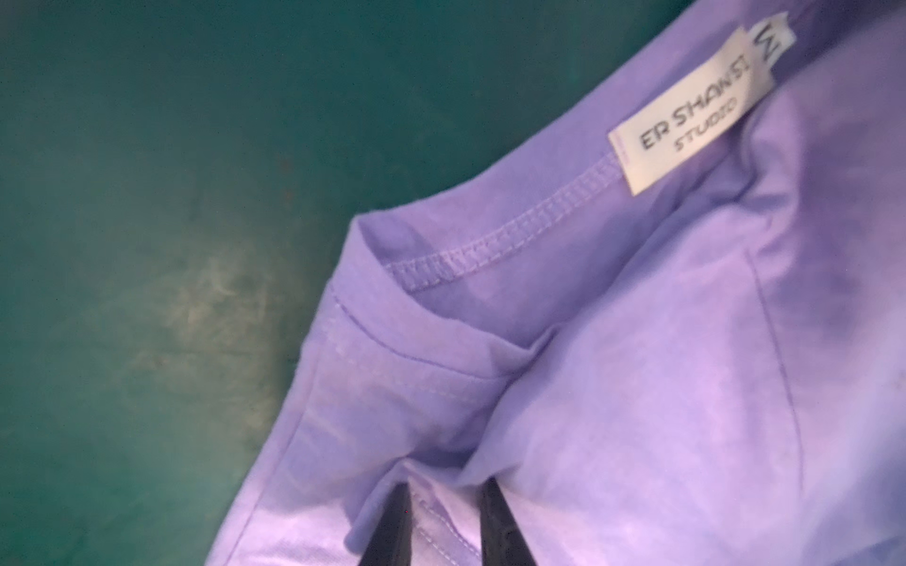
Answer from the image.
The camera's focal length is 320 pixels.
Q: To center the gripper on the white neck label, go left or right?
A: right
Q: If the hand keeps moving straight where it points, how far until the fingertips are level with the white neck label in m?
A: 0.022
